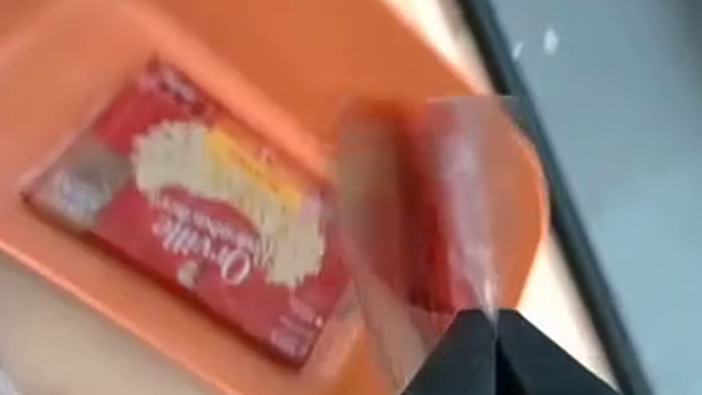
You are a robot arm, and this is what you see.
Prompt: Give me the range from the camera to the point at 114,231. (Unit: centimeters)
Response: 32.9

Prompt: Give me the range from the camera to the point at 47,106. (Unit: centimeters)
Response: 34.0

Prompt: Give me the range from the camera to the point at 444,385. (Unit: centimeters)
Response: 7.5

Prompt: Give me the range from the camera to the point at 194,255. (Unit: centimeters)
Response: 34.5

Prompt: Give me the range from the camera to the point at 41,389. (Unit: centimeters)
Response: 31.0

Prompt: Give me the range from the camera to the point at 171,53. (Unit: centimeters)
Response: 37.9

